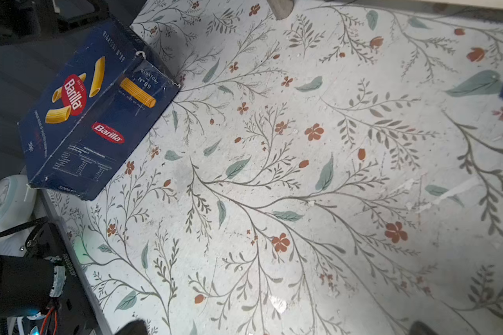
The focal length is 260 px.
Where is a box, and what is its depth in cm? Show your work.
Location: (114, 89)
Opposite edges: (36, 187), (147, 45)
Apparent size = sqrt((147 - 36)**2 + (187 - 45)**2) = 180 px
True size ~ 20.0 cm
Distance = focal length * true size / apparent size = 260 * 20.0 / 180 = 28.9 cm
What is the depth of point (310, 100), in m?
0.250
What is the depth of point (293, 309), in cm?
19.8
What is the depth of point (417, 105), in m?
0.203
